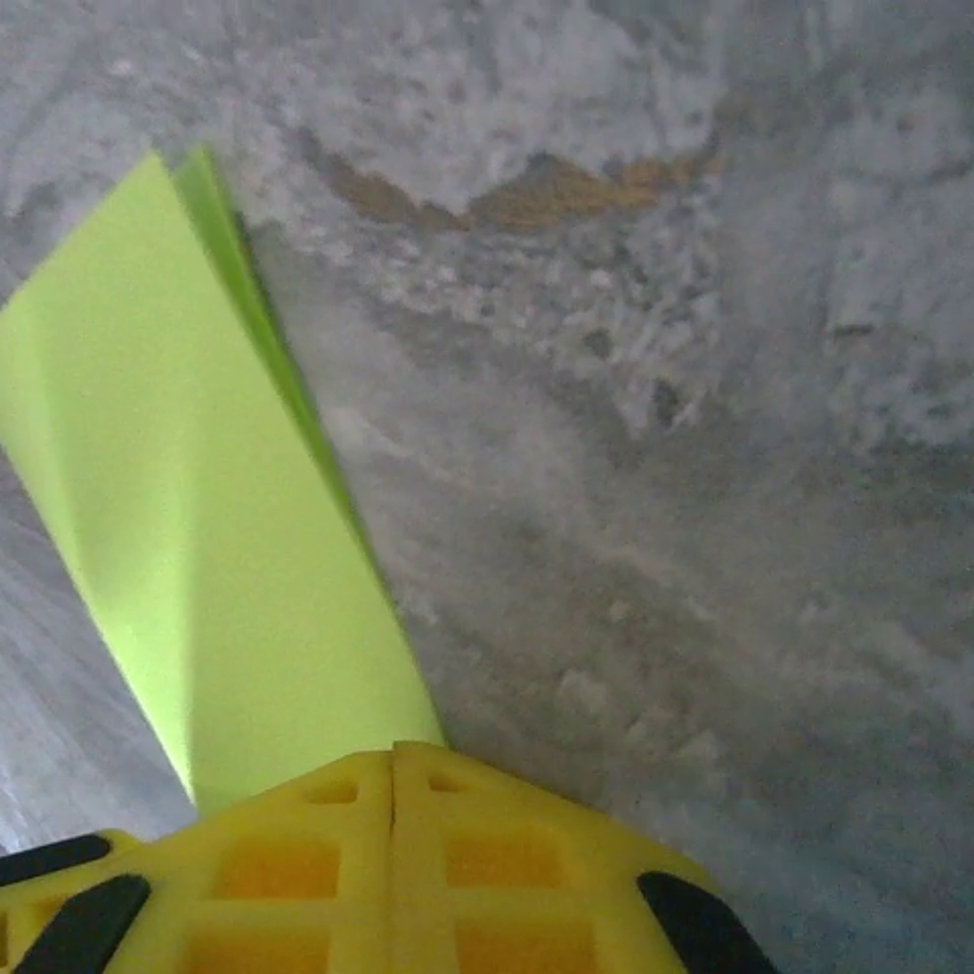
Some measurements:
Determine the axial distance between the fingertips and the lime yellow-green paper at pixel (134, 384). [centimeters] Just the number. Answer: 3.9
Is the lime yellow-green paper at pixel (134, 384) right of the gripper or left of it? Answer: left
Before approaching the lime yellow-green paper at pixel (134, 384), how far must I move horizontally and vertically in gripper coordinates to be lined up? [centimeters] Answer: left by 3.6 and up by 3.7
